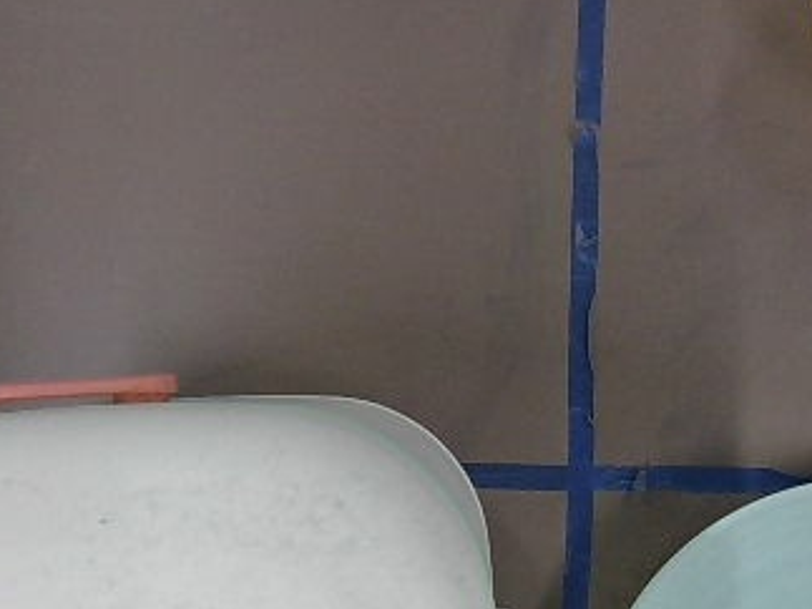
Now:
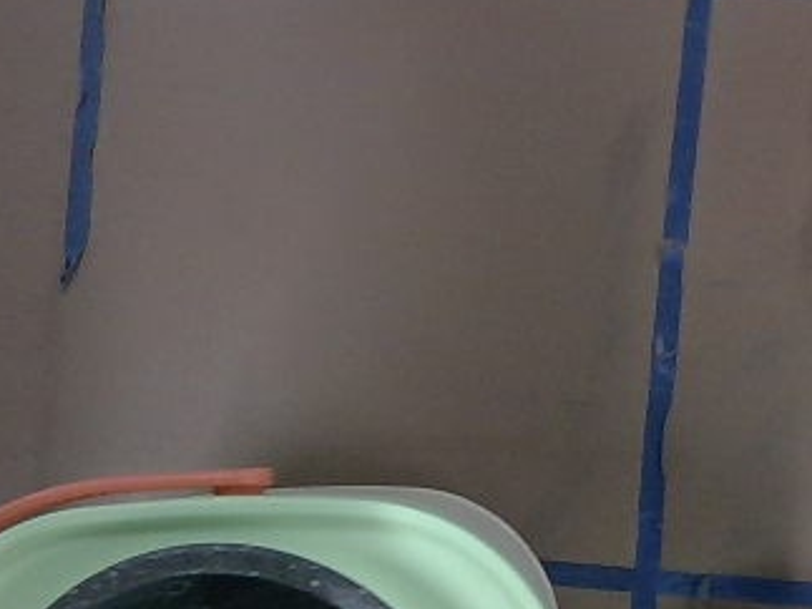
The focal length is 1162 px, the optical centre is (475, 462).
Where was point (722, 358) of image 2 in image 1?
[645, 242]
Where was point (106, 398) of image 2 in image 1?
[6, 328]
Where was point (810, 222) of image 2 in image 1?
[728, 92]
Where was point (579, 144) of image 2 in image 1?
[481, 24]
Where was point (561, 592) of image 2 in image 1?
[492, 496]
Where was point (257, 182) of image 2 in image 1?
[144, 87]
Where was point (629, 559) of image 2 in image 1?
[562, 457]
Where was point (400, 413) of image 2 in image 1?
[315, 323]
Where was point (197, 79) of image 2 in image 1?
out of view
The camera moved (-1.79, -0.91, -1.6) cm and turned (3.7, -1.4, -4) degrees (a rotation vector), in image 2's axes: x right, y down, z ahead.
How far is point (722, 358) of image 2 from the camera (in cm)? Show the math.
In image 1: (645, 242)
Lens distortion: small
Without the rotation = (645, 242) rotated by (-3.7, 1.4, 4) degrees = (685, 331)
Disparity in x = 685 − 722 = -37 px
Pixels from centre = 685 − 475 = 210 px
Depth = (focal length × move right − pixels from centre × move ahead) ÷ disparity = (1162 × (-1.79) − 210 × (-1.6)) ÷ (-37) = (-2079.98 − (-336)) ÷ (-37) = -1743.98 ÷ (-37) = 47.1 cm
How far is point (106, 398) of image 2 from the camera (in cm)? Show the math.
In image 1: (6, 328)
Lens distortion: small
Without the rotation = (6, 328) rotated by (-3.7, 1.4, 4) degrees = (49, 374)
Disparity in x = 49 − 106 = -57 px
Pixels from centre = 49 − 475 = -426 px
Depth = (focal length × move right − pixels from centre × move ahead) ÷ disparity = (1162 × (-1.79) − (-426) × (-1.6)) ÷ (-57) = (-2079.98 − 681.6) ÷ (-57) = -2761.58 ÷ (-57) = 48.4 cm
